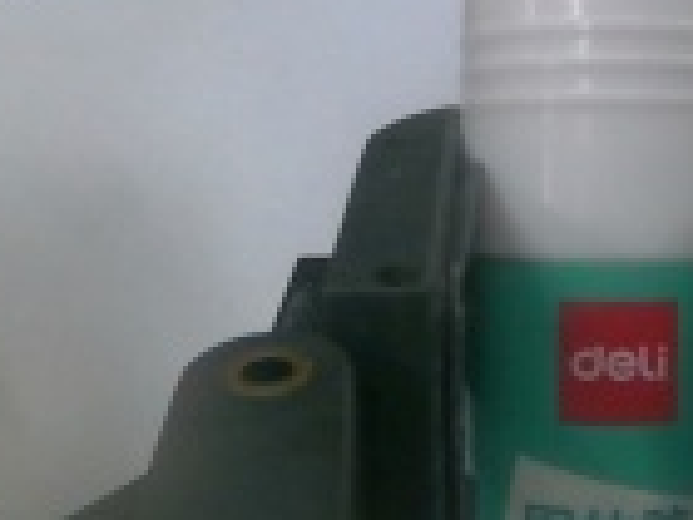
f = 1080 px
[request] Give me the depth of the spot at pixel <527, 334>. Measure in inches.
[reply] Its depth is about 3.4in.
[request] Give me the depth of the spot at pixel <329, 2>. Measure in inches.
[reply] Its depth is about 17.2in.
[request] Give me the depth of the spot at pixel <106, 299>. Measure in inches.
[reply] Its depth is about 13.4in.
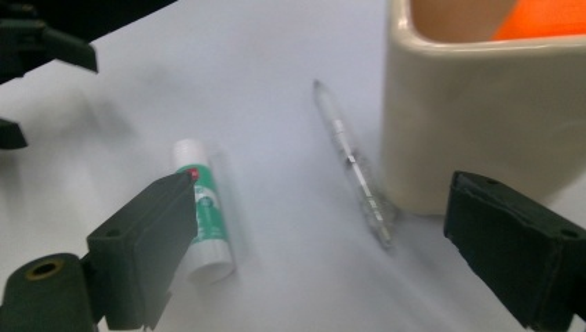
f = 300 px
[request] Give me the depth of the spot at pixel <454, 300>. Measure in inches.
[reply] Its depth is about 5.6in.
[request] Give me the depth of the spot at pixel <484, 91>. Measure in inches.
[reply] Its depth is about 3.5in.
[request] Give me the depth of the spot at pixel <501, 271>. Measure in inches.
[reply] Its depth is about 2.9in.
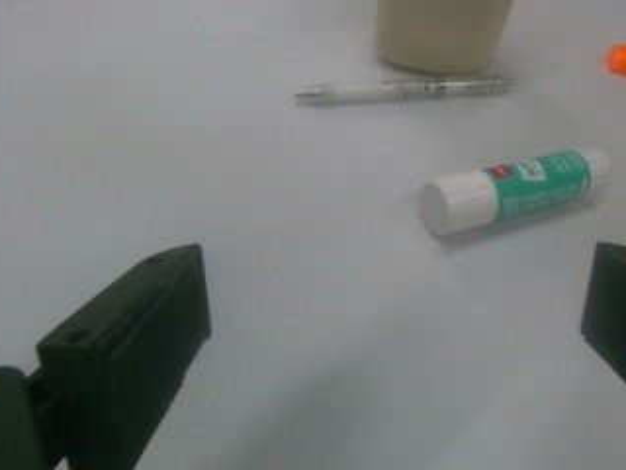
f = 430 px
[request] Give me the depth of the spot at pixel <433, 141>. Measure in inches.
[reply] Its depth is about 9.4in.
[request] Give me the depth of the spot at pixel <118, 357>. Measure in inches.
[reply] Its depth is about 2.5in.
[request] Give me the depth of the spot at pixel <169, 451>. Measure in inches.
[reply] Its depth is about 5.3in.
